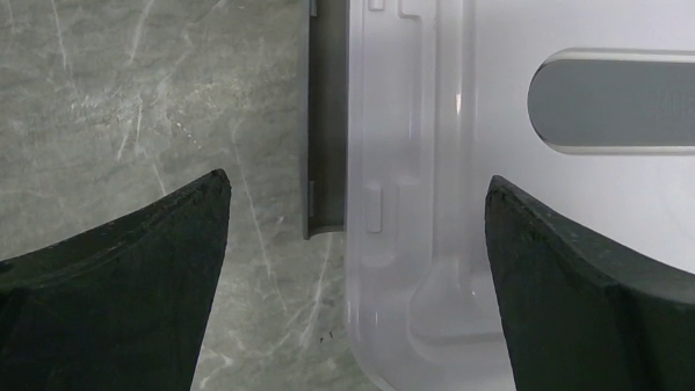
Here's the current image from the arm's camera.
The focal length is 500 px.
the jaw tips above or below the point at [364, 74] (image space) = below
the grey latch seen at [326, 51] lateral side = left
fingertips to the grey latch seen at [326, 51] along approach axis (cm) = 5.3
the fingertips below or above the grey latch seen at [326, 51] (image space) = below
